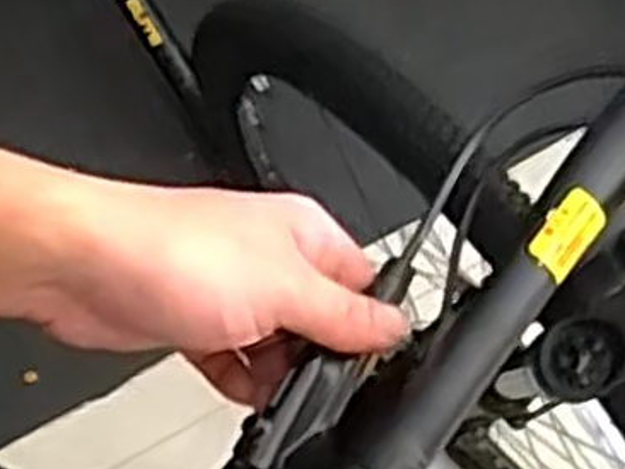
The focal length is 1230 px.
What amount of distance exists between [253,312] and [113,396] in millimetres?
1097

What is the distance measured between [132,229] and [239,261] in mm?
35

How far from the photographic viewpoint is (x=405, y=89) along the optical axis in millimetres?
1034

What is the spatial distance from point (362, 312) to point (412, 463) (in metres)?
0.061

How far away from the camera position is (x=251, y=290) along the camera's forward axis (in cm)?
39.4

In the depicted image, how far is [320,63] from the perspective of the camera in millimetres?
1050

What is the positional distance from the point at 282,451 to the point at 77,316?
3.17 inches

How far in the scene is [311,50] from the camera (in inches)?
41.12

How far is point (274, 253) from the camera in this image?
402 mm

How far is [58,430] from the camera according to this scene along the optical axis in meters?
1.451

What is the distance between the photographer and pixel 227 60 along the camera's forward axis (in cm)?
106.5

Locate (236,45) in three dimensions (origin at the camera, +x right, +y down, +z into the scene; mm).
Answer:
(-62, -158, 1056)

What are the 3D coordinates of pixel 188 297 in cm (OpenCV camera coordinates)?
(-3.8, 2.0, 38.9)

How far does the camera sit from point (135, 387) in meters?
1.464

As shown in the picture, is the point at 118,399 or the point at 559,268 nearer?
the point at 559,268

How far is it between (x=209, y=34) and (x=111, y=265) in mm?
700

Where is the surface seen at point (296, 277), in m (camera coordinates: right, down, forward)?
(-0.005, 0.014, 0.404)

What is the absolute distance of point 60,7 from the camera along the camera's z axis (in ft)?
6.123

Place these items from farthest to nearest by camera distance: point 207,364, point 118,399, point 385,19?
1. point 385,19
2. point 118,399
3. point 207,364

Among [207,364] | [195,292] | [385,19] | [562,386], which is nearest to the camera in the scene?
[195,292]

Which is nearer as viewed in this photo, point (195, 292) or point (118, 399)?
point (195, 292)

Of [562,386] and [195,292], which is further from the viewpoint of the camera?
[562,386]

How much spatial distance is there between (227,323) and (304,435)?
50 mm
